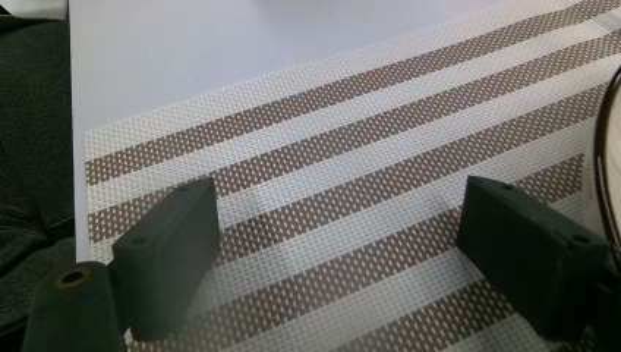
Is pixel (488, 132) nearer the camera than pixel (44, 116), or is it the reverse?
Pixel (488, 132).
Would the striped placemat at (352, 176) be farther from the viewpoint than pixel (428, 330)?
Yes.
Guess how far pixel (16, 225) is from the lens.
21.2cm.
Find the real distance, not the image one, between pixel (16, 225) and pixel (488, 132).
28.4cm.
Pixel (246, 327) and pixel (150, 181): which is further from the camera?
Pixel (150, 181).
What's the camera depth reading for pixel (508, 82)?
13.4cm.
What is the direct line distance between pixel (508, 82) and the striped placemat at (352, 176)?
8.2cm.
